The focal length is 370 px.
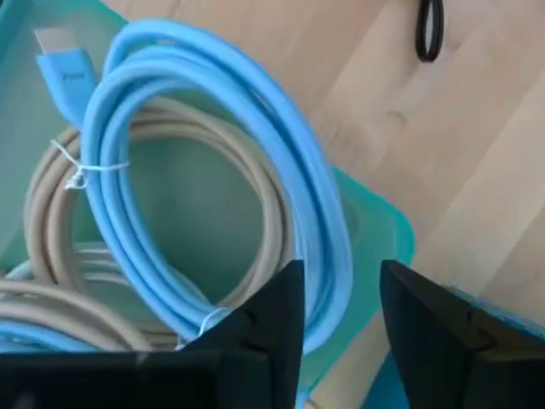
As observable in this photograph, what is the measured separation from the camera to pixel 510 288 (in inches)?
8.03

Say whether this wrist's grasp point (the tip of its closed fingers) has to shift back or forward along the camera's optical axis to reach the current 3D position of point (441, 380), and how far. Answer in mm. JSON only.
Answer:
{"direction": "back", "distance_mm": 42}

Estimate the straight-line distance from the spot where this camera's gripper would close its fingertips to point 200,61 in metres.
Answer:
0.08

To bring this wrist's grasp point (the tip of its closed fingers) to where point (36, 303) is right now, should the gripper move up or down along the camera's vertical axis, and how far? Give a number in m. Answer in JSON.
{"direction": "down", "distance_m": 0.022}

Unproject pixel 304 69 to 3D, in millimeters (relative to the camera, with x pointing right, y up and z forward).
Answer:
(18, 74, 203)

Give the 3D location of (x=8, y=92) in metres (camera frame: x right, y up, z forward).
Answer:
(-0.145, 0.062, 0.217)

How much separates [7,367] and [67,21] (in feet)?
0.74

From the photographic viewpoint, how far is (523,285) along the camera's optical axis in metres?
0.20

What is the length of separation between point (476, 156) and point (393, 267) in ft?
0.46

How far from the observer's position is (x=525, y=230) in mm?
200

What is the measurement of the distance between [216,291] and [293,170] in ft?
0.39

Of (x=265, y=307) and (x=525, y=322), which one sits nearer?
(x=265, y=307)

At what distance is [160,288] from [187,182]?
6.5cm

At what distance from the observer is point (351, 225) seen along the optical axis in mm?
210

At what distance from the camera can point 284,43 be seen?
0.20 m

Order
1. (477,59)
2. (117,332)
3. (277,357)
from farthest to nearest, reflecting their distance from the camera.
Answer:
1. (477,59)
2. (117,332)
3. (277,357)

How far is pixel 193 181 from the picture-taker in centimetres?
21.2

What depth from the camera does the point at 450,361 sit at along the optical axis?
6.2 cm

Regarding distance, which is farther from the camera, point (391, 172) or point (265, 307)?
point (391, 172)

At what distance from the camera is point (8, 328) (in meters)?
0.16

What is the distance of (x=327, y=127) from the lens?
20.5 centimetres

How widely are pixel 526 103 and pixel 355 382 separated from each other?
190mm

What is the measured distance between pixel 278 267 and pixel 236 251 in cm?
4.2

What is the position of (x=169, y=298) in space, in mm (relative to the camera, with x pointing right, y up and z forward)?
(-46, -43, 171)

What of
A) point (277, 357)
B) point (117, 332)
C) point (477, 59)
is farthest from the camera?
point (477, 59)

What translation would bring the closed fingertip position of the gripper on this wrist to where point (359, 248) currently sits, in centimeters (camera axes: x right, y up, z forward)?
(3.0, -0.5, 10.3)

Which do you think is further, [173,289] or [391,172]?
[391,172]
